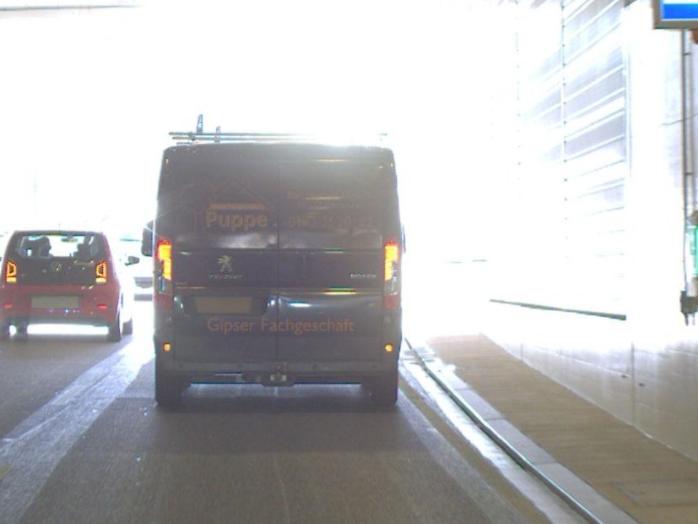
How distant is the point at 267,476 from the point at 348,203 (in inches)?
226

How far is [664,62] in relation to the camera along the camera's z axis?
20100 millimetres

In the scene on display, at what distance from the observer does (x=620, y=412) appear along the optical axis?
21758 mm

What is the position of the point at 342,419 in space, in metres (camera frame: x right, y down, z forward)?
(-0.05, 1.19, 21.95)

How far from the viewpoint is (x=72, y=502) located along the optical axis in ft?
51.1

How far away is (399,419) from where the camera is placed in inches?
871

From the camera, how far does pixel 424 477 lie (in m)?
17.0

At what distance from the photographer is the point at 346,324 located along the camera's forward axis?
22.6m

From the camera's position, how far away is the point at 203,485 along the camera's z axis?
16.7m

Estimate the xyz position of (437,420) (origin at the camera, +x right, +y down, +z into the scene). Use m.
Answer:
(0.68, 1.19, 22.02)

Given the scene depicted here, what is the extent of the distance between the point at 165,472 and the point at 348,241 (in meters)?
5.44

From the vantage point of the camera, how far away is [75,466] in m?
17.8

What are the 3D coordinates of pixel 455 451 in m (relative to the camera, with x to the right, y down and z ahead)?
(0.70, 1.24, 19.08)

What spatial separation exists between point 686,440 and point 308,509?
461 cm

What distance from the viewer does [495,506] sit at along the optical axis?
1546 centimetres
